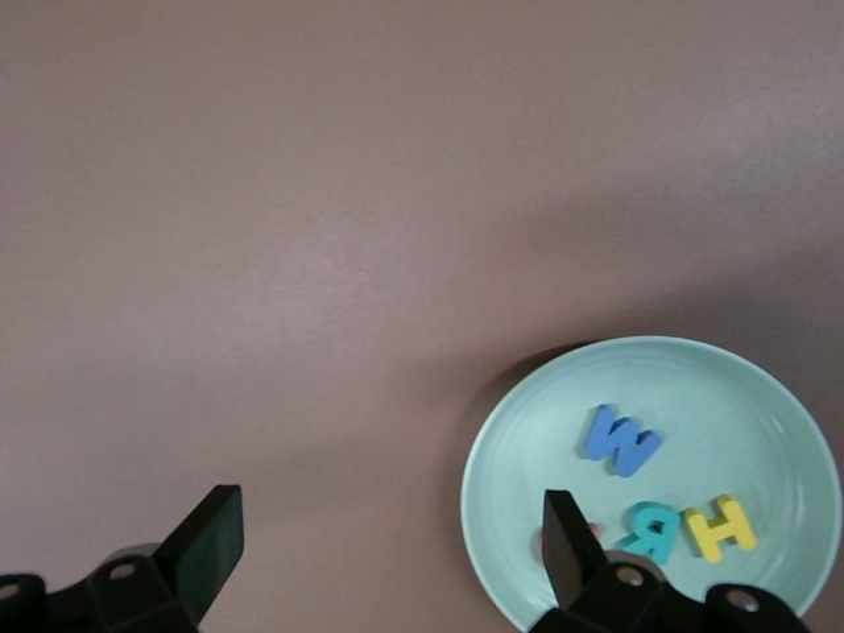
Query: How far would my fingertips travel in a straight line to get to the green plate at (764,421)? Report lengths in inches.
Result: Around 9.0 in
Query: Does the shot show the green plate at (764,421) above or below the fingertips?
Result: Above
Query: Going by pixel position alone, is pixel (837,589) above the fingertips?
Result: No
